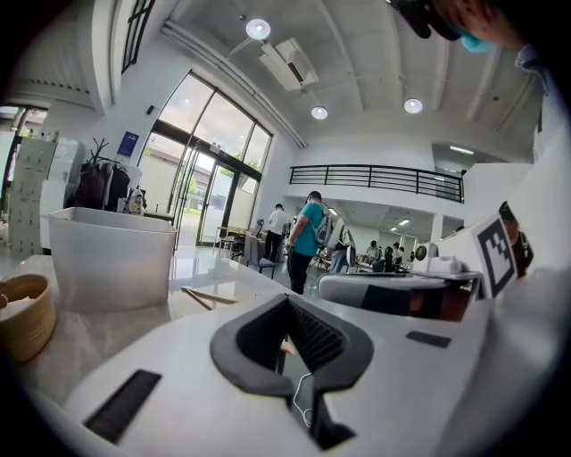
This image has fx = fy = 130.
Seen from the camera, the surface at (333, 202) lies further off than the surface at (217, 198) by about 158 cm.
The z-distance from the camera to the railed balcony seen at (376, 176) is 378 cm.
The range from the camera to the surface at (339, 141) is 461 cm.
